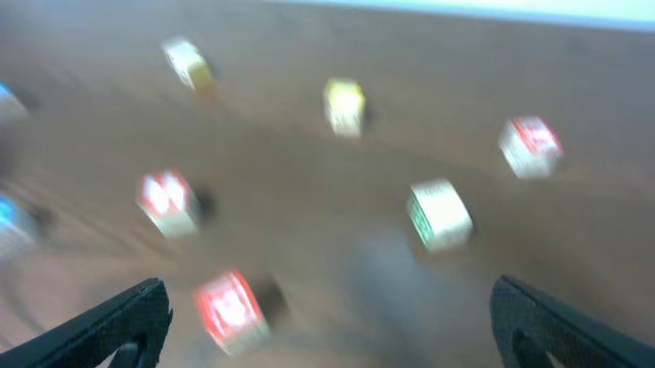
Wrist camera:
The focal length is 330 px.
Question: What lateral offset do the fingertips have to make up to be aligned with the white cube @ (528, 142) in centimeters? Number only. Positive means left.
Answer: -17.4

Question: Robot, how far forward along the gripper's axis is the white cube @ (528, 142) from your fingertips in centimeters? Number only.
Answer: 20.1

